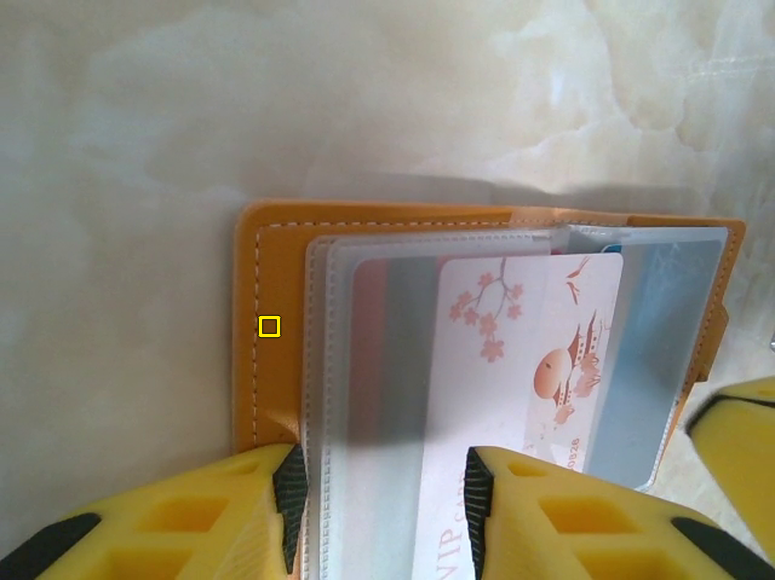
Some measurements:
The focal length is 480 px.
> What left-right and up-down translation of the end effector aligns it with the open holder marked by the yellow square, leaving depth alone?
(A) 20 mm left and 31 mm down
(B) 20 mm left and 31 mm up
(B)
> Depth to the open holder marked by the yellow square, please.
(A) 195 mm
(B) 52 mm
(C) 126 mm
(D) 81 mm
(D)
